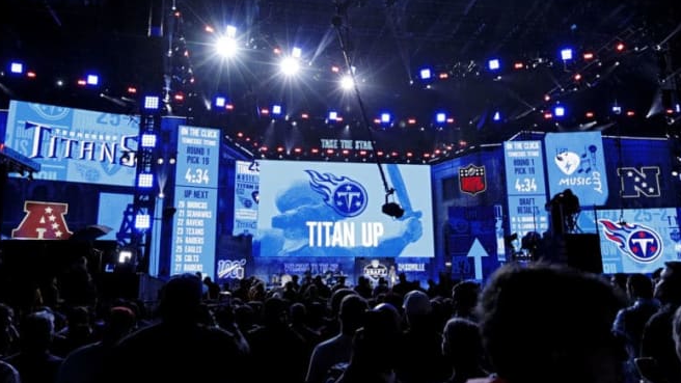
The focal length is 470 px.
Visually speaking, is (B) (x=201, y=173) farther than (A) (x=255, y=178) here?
No

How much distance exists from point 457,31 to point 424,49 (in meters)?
1.92

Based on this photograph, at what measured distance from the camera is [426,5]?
17761 millimetres

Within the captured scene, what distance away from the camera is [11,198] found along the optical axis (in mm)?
15947

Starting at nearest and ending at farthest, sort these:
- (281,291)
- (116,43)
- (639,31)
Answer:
1. (281,291)
2. (639,31)
3. (116,43)

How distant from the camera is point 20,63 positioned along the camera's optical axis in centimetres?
1462

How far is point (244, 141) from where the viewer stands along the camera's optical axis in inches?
786

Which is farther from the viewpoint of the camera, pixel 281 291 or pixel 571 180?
pixel 571 180

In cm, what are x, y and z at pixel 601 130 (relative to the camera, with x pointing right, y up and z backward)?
(1142, 268, -2035)

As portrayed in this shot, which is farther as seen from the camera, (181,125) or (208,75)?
(208,75)

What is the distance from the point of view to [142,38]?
11.8 m

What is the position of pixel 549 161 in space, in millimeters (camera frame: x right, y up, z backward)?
(8961, 1290, -19971)

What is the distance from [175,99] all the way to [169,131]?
1347mm

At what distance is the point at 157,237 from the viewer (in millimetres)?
16350

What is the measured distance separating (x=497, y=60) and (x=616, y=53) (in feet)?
12.2

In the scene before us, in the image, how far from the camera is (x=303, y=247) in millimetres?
19393

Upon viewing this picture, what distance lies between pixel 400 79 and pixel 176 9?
471 inches

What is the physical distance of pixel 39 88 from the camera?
651 inches

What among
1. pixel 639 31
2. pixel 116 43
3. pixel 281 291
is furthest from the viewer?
pixel 116 43

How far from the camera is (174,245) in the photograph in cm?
1557

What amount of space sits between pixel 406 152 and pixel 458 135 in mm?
2807

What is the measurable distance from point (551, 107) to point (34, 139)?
19553 millimetres

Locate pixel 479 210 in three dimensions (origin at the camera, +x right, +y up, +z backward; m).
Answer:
(4.01, -0.54, -13.53)
